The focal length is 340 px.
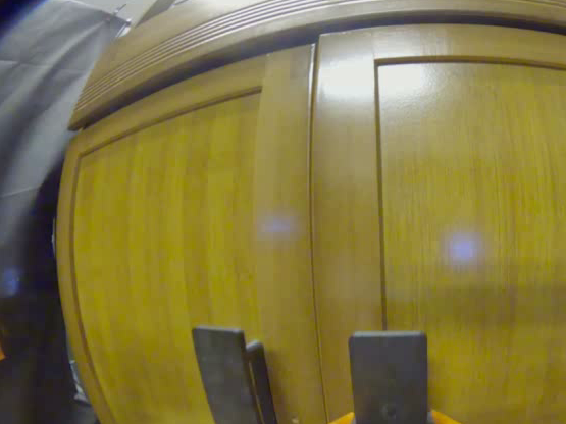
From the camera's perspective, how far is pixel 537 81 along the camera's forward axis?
0.389 feet

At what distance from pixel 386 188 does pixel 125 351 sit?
0.221 metres

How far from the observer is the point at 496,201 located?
121 mm

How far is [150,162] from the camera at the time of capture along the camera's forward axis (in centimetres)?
21.3

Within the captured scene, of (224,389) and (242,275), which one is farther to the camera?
(242,275)

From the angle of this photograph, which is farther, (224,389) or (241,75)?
(241,75)

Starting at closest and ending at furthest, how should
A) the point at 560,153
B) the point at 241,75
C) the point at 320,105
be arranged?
the point at 560,153 → the point at 320,105 → the point at 241,75

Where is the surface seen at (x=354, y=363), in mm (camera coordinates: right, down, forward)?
(24, 64, 107)

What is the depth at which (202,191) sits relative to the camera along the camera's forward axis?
0.620 feet

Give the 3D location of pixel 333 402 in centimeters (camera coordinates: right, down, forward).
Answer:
(1.9, 10.5, 13.3)

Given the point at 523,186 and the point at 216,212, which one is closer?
the point at 523,186

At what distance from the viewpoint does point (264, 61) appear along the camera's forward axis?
0.186 metres

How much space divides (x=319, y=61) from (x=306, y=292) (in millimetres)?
141

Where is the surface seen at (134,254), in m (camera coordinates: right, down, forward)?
(-0.105, 0.026, 0.209)

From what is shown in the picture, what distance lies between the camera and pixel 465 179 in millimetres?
128

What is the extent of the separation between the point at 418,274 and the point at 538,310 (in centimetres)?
6.1

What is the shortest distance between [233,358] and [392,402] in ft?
0.240

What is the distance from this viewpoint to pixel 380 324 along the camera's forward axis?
13.1 centimetres

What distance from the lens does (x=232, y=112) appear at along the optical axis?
0.623ft

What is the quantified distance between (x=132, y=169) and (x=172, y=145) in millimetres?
42

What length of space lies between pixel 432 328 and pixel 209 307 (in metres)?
0.122

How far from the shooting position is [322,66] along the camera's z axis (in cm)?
16.5

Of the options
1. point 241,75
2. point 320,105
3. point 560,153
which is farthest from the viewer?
point 241,75
